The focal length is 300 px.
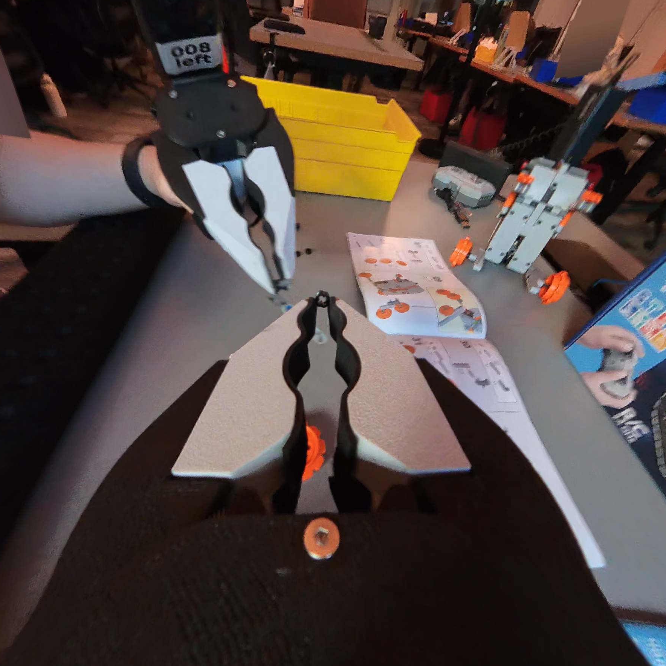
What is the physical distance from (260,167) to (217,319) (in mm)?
138

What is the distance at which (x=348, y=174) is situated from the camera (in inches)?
18.13

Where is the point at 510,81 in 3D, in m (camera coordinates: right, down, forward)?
(1.372, -1.952, 2.343)

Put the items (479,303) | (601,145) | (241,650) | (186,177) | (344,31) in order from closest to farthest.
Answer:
(241,650)
(186,177)
(479,303)
(344,31)
(601,145)

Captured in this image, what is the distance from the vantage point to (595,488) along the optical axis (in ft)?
0.756

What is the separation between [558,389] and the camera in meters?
0.289

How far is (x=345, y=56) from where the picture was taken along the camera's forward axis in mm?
1274

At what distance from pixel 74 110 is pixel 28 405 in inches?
138.02

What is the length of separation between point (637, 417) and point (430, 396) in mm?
281

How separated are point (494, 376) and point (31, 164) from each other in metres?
0.483

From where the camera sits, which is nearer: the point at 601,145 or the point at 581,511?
the point at 581,511

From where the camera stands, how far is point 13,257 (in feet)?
2.252

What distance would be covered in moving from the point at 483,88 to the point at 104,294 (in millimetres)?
3738

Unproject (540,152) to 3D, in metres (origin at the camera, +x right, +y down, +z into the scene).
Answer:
(1.713, -1.494, 2.518)

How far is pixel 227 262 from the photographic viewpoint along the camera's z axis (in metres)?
0.340

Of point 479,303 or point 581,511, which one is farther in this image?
point 479,303

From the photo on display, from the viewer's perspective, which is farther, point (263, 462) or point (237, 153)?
point (237, 153)

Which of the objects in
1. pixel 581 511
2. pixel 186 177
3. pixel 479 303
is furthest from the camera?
pixel 479 303

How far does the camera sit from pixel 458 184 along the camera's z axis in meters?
0.526

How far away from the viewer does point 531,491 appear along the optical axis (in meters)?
0.062

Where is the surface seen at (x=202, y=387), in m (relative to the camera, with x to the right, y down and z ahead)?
(-0.037, 0.015, 0.085)

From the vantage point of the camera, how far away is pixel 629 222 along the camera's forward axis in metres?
2.562

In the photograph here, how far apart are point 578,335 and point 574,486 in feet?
0.498
